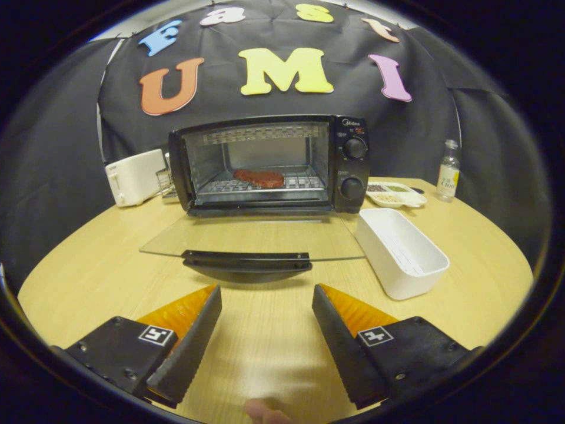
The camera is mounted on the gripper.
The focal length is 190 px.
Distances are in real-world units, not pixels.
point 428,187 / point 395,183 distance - 170 mm
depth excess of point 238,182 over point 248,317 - 241 mm
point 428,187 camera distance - 493 mm
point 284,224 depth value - 328 mm
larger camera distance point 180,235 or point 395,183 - point 395,183
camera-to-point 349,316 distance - 93 mm
